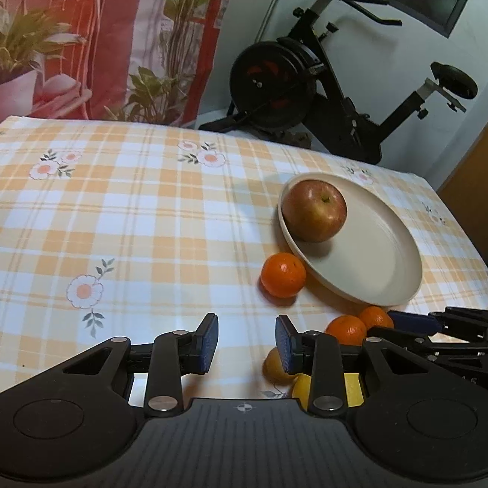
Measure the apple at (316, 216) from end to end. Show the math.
Real span ≈ 6.3 cm
Edge pixels: (306, 179), (323, 241)
Span in pixels = √((323 − 306)² + (241 − 179)²) = 64 px
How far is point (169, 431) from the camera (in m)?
0.05
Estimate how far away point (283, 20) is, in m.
1.14
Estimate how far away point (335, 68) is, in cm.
117.7
